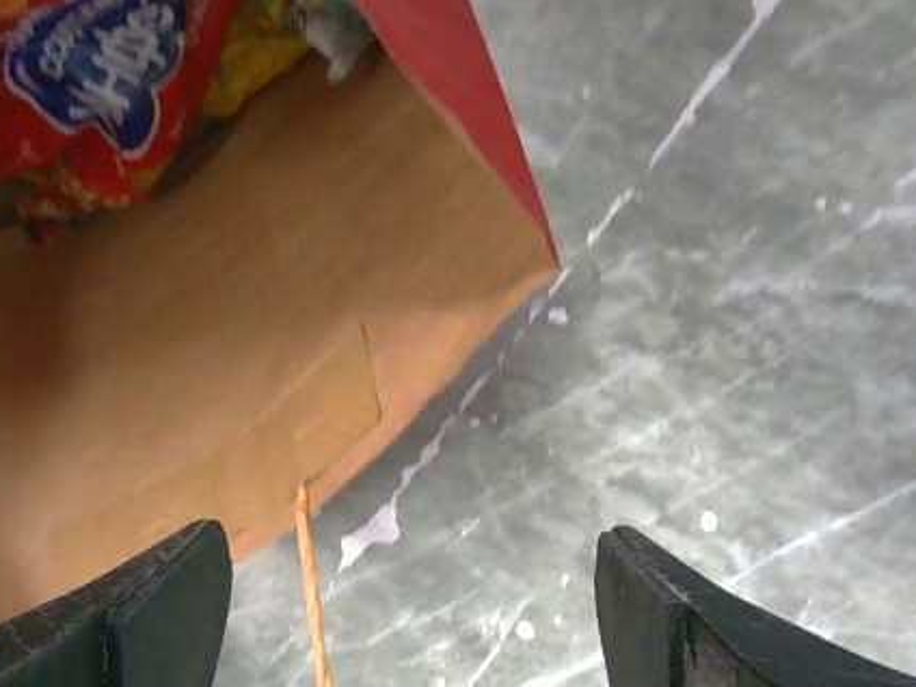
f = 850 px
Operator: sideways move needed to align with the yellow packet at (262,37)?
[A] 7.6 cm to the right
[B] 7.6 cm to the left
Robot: [B]
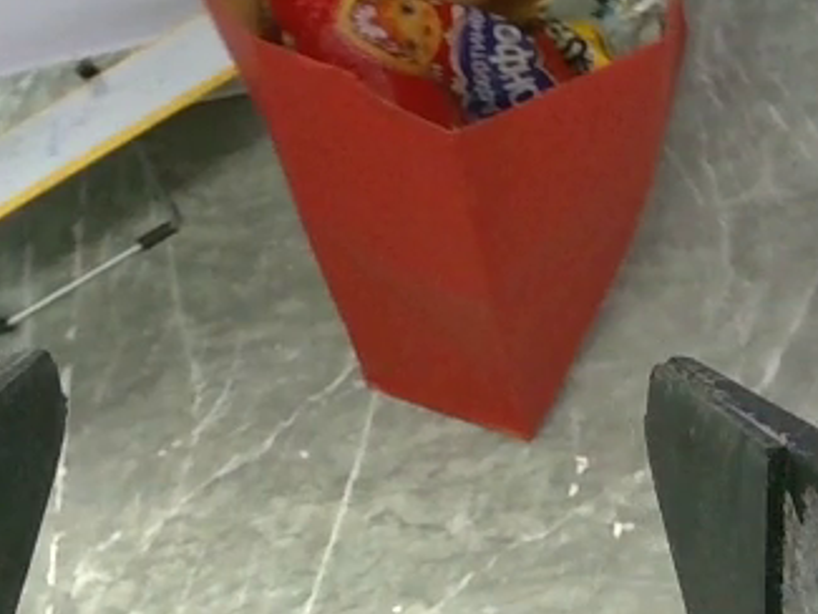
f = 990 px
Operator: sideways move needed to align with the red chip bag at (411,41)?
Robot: 1.3 cm to the right
